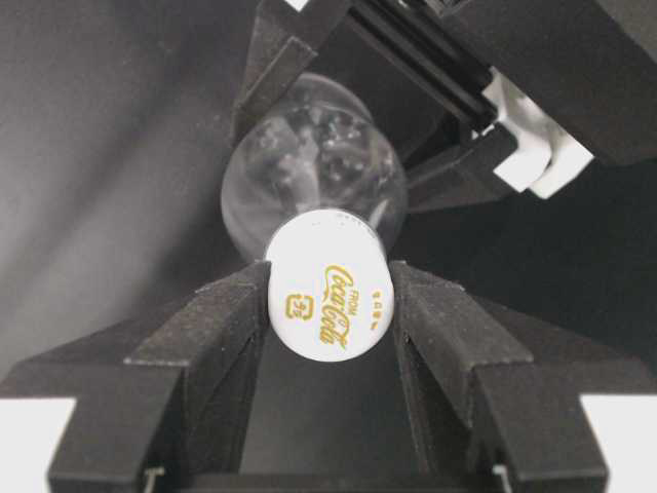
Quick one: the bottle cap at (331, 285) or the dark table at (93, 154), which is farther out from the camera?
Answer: The dark table
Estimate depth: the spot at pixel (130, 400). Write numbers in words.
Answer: Eighty millimetres
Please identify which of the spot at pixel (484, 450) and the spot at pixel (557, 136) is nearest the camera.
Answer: The spot at pixel (484, 450)
